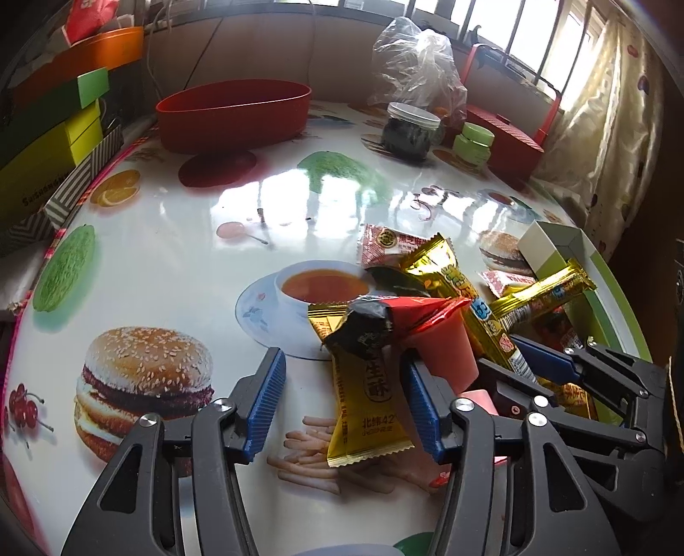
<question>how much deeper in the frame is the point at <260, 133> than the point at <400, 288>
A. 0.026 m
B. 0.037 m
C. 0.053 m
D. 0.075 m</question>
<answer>D</answer>
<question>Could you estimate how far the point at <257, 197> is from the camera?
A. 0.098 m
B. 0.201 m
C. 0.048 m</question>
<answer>B</answer>
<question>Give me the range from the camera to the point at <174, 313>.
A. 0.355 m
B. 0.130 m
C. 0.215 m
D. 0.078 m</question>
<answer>B</answer>
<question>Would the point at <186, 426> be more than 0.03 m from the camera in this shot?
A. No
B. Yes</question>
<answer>B</answer>
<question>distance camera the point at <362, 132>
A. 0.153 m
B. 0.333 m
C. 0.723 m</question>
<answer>B</answer>
